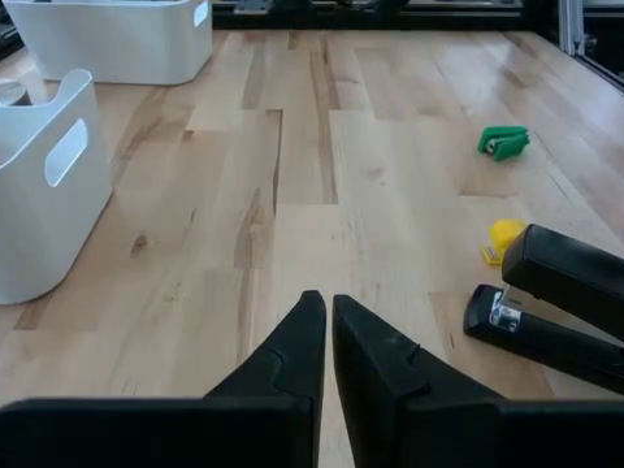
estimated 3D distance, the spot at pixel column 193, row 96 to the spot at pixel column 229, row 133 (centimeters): 9.3
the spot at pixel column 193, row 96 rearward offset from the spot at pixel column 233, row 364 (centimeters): 23.6
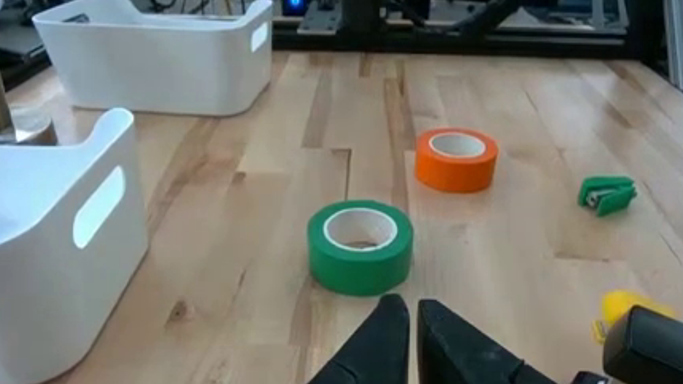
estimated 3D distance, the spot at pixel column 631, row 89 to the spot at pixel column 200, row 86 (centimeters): 46.8
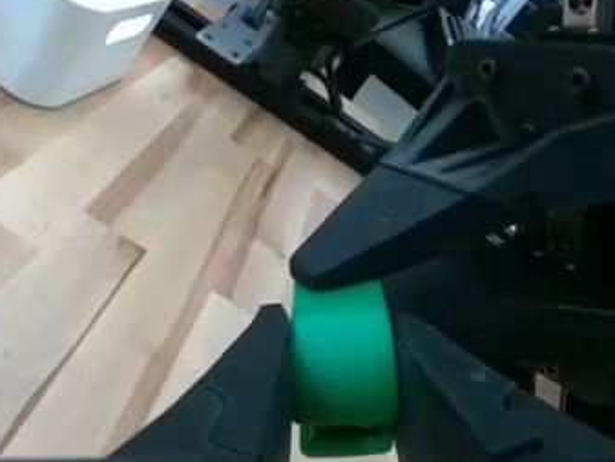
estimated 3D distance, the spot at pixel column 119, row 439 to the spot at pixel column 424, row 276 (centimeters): 17.0
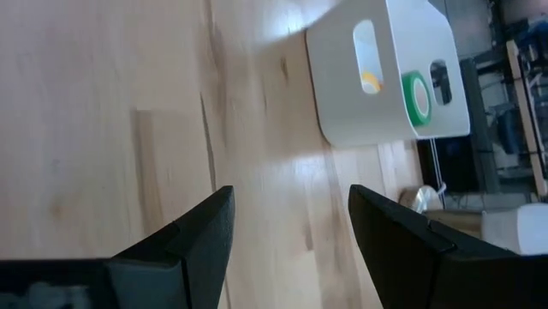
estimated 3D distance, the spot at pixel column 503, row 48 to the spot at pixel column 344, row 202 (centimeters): 307.9
